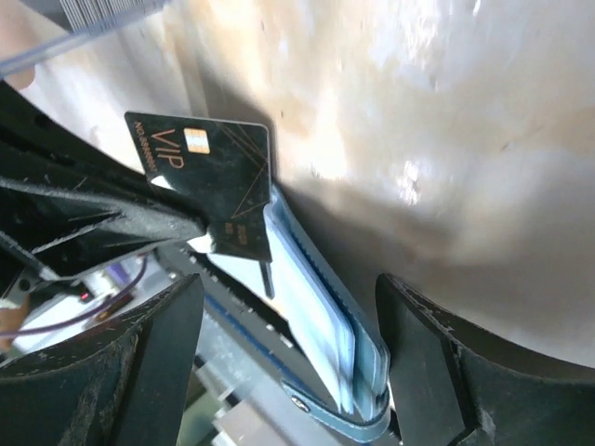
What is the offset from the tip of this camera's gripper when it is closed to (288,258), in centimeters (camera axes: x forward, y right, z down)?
(1.2, -0.1, -0.7)

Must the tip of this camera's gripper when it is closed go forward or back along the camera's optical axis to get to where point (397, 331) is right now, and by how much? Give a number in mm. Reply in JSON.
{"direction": "back", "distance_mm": 27}

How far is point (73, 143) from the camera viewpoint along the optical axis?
17.9 cm

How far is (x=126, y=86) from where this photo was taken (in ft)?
0.76

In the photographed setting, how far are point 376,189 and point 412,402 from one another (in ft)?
0.20

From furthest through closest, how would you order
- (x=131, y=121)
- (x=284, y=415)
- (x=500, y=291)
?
(x=284, y=415)
(x=131, y=121)
(x=500, y=291)

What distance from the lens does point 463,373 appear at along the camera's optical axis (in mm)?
75

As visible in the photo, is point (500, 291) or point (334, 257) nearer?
point (500, 291)

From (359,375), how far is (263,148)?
0.09 meters

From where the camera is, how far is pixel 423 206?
11.2 centimetres

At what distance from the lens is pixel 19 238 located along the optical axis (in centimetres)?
18.1

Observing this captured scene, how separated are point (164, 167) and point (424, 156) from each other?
0.362 ft

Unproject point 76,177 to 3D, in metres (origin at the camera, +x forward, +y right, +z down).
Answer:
(0.170, -0.093, -0.019)

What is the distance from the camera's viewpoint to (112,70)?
0.769 ft

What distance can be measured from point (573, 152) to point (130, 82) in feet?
0.72

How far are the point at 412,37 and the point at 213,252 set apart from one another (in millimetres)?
148

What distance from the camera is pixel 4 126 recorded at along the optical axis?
6.46 inches

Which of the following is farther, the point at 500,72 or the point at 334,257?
the point at 334,257

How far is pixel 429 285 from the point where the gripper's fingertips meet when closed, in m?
0.05

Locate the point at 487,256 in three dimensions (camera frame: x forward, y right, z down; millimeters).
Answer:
(106, 50, 9)

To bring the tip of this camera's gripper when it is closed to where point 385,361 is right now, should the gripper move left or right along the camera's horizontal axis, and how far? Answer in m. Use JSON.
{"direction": "right", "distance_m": 0.031}

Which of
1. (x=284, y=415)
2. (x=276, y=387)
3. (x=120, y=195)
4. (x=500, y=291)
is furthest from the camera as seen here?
(x=284, y=415)

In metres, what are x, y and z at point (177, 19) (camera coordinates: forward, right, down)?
(0.150, -0.045, -0.076)

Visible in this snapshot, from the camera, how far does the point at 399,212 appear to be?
12.1 cm

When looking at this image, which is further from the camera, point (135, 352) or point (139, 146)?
point (139, 146)

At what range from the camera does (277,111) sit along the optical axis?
13.7 centimetres

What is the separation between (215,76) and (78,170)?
7.5 cm
